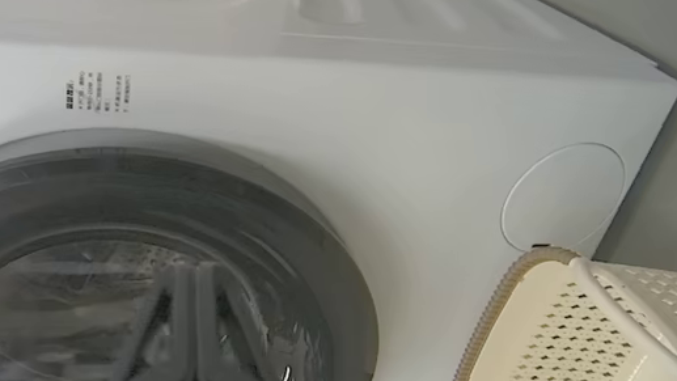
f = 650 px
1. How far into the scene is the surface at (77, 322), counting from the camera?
21.7 inches or so.
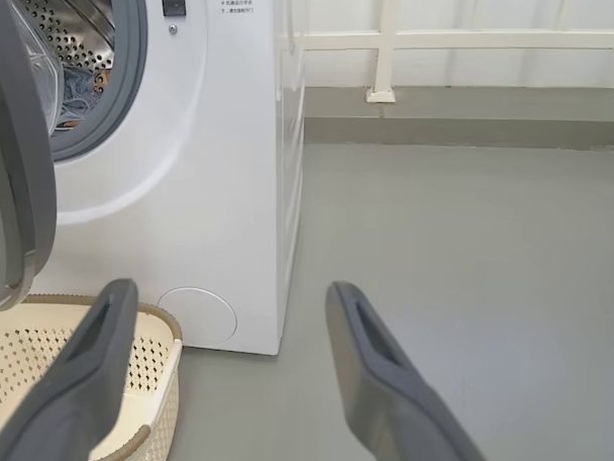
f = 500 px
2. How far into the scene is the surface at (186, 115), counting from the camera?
18.8 inches or so.
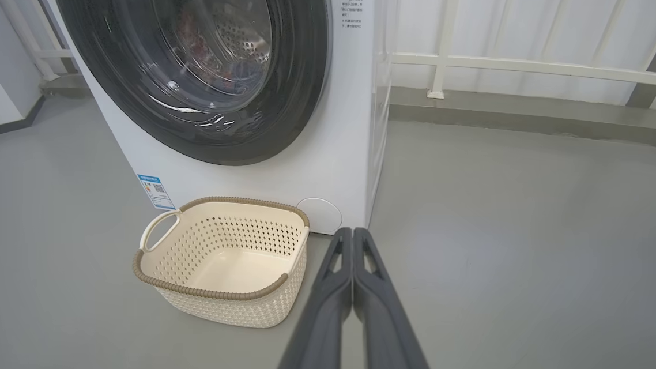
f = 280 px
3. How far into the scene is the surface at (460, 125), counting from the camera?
44.4 inches or so.
